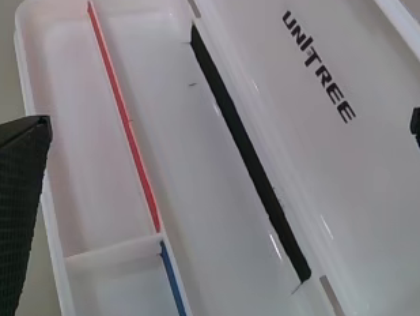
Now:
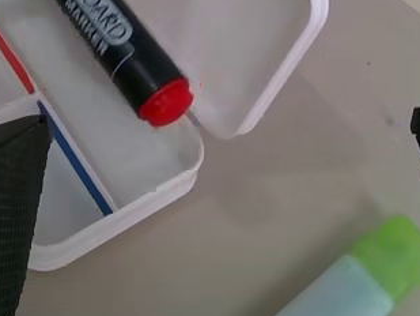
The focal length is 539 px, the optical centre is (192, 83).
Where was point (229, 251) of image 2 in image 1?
out of view
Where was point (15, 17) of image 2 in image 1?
[161, 133]
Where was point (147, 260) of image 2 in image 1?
out of view
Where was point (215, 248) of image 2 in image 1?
out of view
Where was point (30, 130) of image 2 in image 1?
on the gripper
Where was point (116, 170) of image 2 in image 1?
out of view
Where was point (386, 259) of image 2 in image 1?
out of view
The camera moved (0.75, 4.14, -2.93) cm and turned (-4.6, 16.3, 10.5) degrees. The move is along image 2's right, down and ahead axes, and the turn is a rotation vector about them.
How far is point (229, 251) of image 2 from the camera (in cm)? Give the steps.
Match in image 1: out of view, so can't triangulate
Depth ≈ 20.0 cm
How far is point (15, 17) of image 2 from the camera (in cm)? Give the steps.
Match in image 1: (161, 133)
Lens distortion: small
With the camera's turn undone = (161, 133) rotated by (4.6, -16.3, -10.5) degrees = (8, 111)
Disparity in y = 111 − 17 = 94 px
Pixels from centre = 111 − 83 = 28 px
Depth = (focal length × move down − pixels from centre × move ahead) / disparity = (539 × 4.14 − 28 × (-2.93)) / 94 = (2231.46 − (-82.04)) / 94 = 2313.5 / 94 = 24.6 cm
